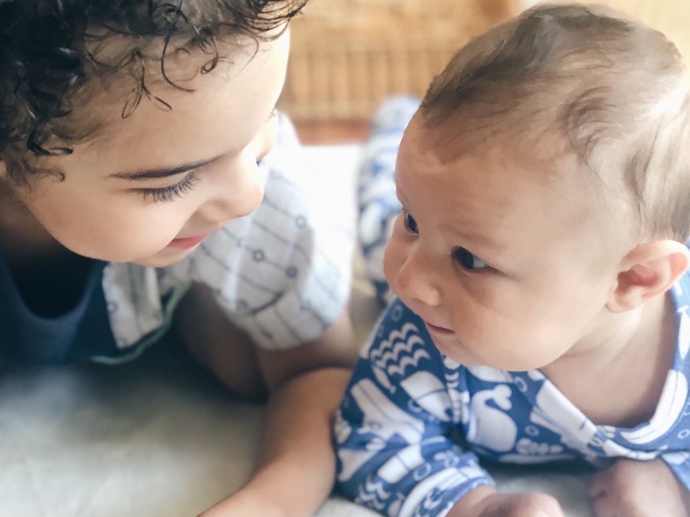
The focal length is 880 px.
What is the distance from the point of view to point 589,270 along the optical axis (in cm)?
52

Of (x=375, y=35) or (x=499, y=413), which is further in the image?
(x=375, y=35)

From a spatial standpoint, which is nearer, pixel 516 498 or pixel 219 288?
pixel 516 498

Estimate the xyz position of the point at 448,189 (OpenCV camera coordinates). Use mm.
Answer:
(59, -39, 506)

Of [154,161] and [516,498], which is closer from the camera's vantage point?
[154,161]

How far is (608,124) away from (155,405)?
0.48 m

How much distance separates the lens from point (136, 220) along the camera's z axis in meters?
0.51

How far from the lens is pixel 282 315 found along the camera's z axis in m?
0.73

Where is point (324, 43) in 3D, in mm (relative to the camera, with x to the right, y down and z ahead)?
(-36, -371, 1520)

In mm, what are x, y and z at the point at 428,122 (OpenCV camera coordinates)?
(49, -80, 518)

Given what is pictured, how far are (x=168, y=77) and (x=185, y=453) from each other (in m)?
0.36

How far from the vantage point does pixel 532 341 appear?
0.53 metres

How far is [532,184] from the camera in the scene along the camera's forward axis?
489mm

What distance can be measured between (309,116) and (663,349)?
1.10 m

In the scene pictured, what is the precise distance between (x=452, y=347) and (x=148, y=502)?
0.27 m

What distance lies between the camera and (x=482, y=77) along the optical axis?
1.63 ft

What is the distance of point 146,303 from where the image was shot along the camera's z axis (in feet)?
2.47

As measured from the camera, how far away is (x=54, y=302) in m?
0.72

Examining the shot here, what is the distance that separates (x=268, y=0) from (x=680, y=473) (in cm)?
42

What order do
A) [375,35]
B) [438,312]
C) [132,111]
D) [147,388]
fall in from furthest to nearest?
1. [375,35]
2. [147,388]
3. [438,312]
4. [132,111]

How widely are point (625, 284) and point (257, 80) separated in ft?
0.83

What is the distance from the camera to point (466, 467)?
2.10 feet

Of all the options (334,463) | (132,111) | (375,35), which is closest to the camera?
(132,111)
